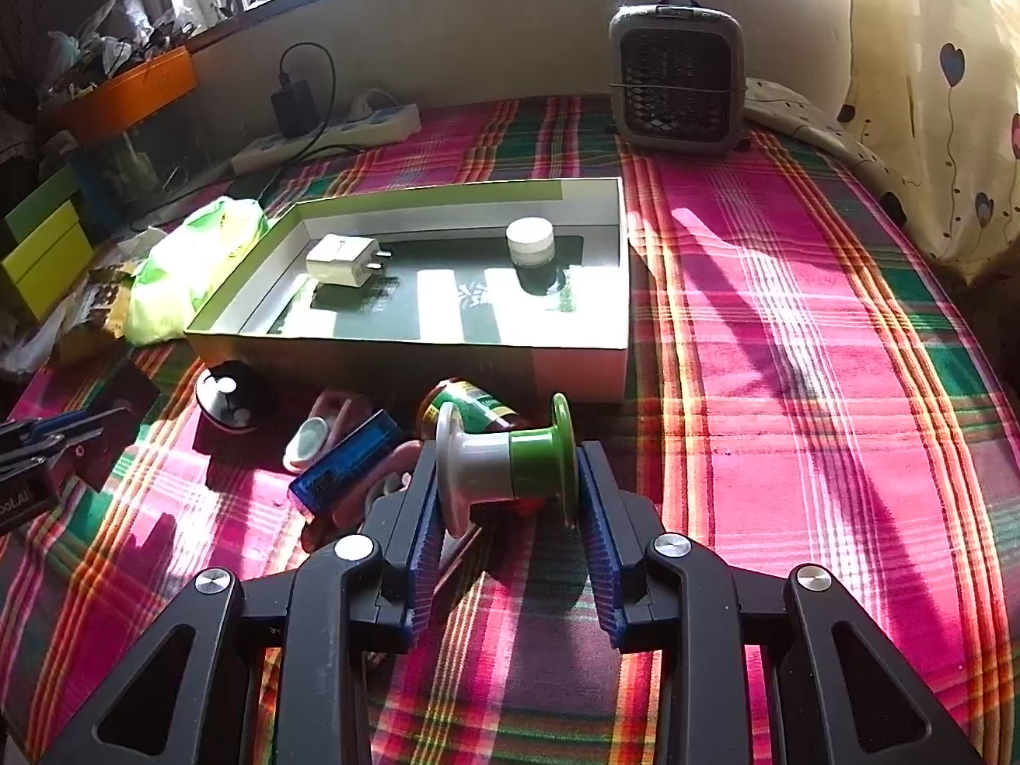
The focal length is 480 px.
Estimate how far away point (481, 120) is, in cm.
51.9
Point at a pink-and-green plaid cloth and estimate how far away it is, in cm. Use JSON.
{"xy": [814, 408], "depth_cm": 18.3}
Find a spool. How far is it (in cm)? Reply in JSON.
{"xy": [525, 464], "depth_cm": 10.3}
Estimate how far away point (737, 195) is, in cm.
32.7
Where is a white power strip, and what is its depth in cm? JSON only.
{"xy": [395, 124], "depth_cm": 49.5}
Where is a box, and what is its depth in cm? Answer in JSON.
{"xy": [447, 309], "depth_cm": 26.6}
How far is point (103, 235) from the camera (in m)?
0.519
